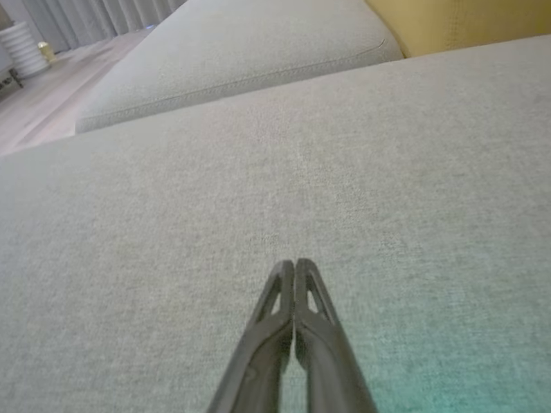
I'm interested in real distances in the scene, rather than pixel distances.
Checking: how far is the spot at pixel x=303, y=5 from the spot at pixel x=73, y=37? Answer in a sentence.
As the crow flies, the spot at pixel x=303, y=5 to the spot at pixel x=73, y=37 is 362.5 centimeters.

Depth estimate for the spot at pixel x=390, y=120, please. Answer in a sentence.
The z-distance from the camera to the spot at pixel x=390, y=120 is 22.2 centimeters.

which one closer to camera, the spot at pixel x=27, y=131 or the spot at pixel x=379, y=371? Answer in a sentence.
Between the spot at pixel x=27, y=131 and the spot at pixel x=379, y=371, the one closer to the camera is the spot at pixel x=379, y=371.

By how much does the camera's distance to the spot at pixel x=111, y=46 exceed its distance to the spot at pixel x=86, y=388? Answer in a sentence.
From the camera, the spot at pixel x=111, y=46 is more distant than the spot at pixel x=86, y=388 by 297.0 centimeters.

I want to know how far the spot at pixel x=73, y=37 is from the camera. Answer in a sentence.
Measured from the camera, the spot at pixel x=73, y=37 is 344.1 centimeters away.

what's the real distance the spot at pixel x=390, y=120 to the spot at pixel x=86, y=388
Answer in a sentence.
The spot at pixel x=86, y=388 lies at a distance from the spot at pixel x=390, y=120 of about 21.6 centimeters.

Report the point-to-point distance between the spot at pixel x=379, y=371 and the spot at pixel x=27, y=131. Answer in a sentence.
Measured in 3D, the distance from the spot at pixel x=379, y=371 to the spot at pixel x=27, y=131 is 219.0 centimeters.

